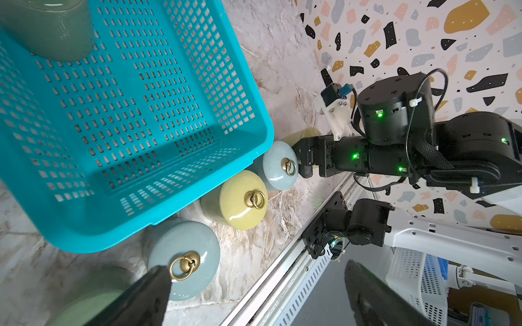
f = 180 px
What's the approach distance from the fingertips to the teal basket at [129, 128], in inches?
Looks like 7.6 inches.
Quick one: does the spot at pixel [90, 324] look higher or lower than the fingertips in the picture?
In the picture, the spot at pixel [90, 324] appears lower than the fingertips.
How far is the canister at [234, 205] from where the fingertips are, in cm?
My estimate: 15.5 centimetres.
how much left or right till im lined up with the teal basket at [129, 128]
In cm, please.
Approximately 18.2 centimetres left.
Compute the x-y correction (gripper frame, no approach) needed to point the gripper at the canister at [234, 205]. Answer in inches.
Move the gripper 1.2 inches left and 2.6 inches down.
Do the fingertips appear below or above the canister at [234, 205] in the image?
In the image, the fingertips are below the canister at [234, 205].
